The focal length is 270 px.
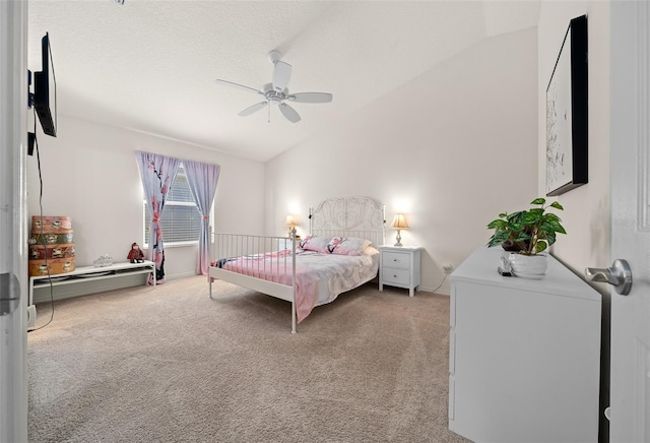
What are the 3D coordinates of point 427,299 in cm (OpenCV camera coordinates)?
(132, 101, 347)

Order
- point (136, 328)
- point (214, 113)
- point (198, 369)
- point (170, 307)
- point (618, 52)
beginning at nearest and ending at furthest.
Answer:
point (618, 52)
point (198, 369)
point (136, 328)
point (170, 307)
point (214, 113)

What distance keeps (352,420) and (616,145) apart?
1.57m

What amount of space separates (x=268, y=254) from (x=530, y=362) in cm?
309

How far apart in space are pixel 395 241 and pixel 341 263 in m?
1.23

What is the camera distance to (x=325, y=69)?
3.30 meters

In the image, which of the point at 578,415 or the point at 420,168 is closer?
the point at 578,415

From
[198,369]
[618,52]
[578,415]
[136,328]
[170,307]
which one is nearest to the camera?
[618,52]

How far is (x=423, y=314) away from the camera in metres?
2.93

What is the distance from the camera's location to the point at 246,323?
8.69 ft

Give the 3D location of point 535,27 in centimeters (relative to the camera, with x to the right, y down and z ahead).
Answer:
(242, -222, 308)

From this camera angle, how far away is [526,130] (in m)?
3.16

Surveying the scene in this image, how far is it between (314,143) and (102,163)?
3.20 meters

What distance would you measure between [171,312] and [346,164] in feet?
10.8

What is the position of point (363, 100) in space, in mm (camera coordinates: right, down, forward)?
(593, -1889, 4168)

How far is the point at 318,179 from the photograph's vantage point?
16.2 ft

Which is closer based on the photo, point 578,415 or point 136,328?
point 578,415

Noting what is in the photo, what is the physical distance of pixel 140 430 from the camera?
136 cm

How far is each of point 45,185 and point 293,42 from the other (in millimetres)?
3400

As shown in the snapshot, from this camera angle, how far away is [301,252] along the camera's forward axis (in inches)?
163

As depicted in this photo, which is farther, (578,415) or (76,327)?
(76,327)

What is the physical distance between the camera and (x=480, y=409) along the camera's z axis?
123cm

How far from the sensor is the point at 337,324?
2662 mm
